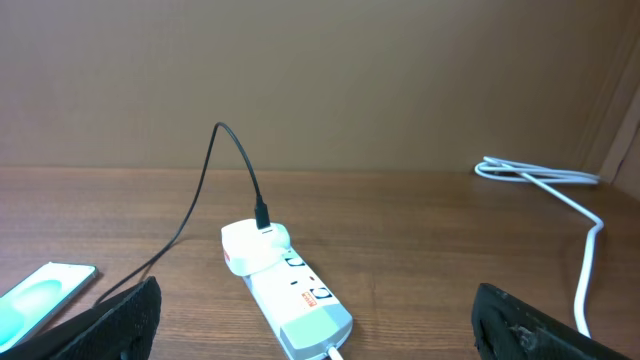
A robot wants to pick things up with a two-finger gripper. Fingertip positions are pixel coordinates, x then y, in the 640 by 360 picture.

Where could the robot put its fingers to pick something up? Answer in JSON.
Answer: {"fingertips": [[571, 256], [600, 267]]}

